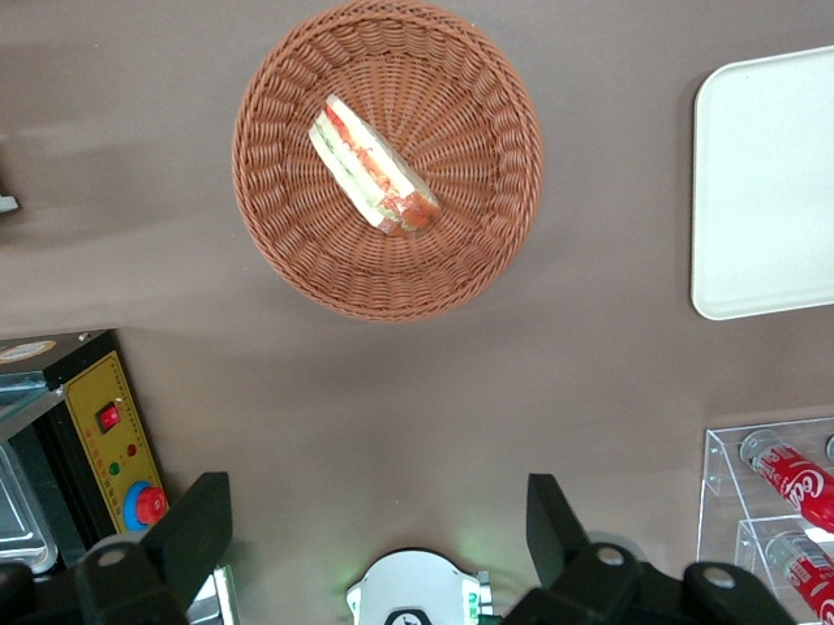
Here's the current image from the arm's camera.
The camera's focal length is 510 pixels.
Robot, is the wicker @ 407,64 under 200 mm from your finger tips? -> No
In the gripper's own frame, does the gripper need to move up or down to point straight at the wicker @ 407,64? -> Up
